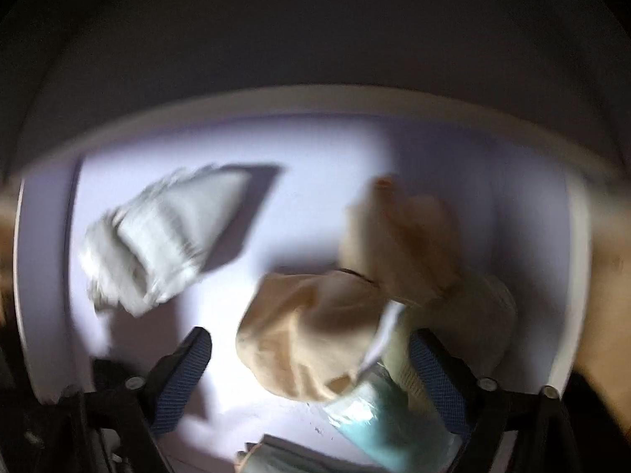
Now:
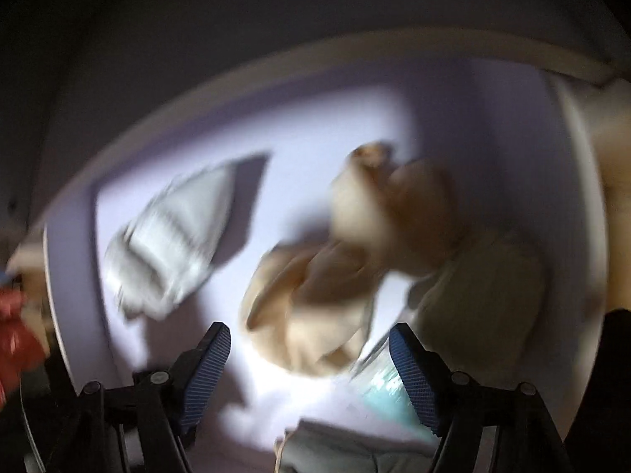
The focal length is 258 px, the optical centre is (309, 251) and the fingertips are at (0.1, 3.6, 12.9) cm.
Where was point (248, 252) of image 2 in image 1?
[241, 264]
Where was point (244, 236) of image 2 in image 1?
[240, 247]
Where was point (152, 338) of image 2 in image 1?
[118, 329]
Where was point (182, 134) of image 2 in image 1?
[192, 127]
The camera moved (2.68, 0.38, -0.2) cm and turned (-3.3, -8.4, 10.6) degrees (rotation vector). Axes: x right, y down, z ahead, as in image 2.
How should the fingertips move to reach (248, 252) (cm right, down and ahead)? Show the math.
In image 1: (241, 264)
Lens distortion: small
Without the rotation = (241, 264) rotated by (3.3, 8.4, -10.6) degrees = (282, 258)
Shift in x = 282 − 248 = 34 px
Pixels from centre = 282 − 309 = -27 px
Depth = (focal length × move right − pixels from centre × move ahead) / shift = (258 × 2.68 − (-27) × (-0.2)) / 34 = (691.44 − 5.4) / 34 = 686.04 / 34 = 20.2 cm
Right of the camera = (x − centre x) × depth / focal length = (248 − 309) × 20.2 / 258 = -4.8 cm
Down from the camera = (y − centre y) × depth / focal length = (252 − 251) × 20.2 / 258 = 0.1 cm
From the fingertips = (right, down, depth) − fingertips = (-4.8, 0.1, 20.2) − (0.1, 3.6, 12.9) = (-4.9, -3.5, 7.3) cm
Between the fingers? no
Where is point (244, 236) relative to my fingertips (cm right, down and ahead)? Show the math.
In image 1: (240, 247)
Lens distortion: small
Without the rotation = (240, 247) rotated by (3.3, 8.4, -10.6) degrees = (278, 241)
Shift in x = 278 − 244 = 34 px
Pixels from centre = 278 − 309 = -31 px
Depth = (focal length × move right − pixels from centre × move ahead) / shift = (258 × 2.68 − (-31) × (-0.2)) / 34 = (691.44 − 6.2) / 34 = 685.24 / 34 = 20.2 cm
Right of the camera = (x − centre x) × depth / focal length = (244 − 309) × 20.2 / 258 = -5.1 cm
Down from the camera = (y − centre y) × depth / focal length = (236 − 251) × 20.2 / 258 = -1.2 cm
From the fingertips = (right, down, depth) − fingertips = (-5.1, -1.2, 20.2) − (0.1, 3.6, 12.9) = (-5.2, -4.8, 7.3) cm
Between the fingers? no
